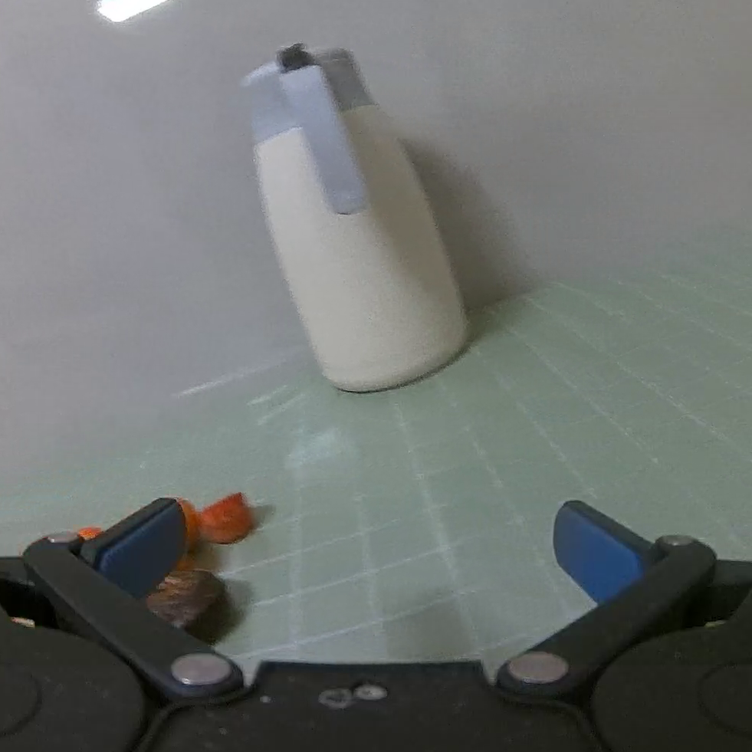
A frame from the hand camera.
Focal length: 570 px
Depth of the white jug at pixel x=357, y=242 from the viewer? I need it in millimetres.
396 mm

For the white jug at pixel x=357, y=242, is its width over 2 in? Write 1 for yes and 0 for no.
1

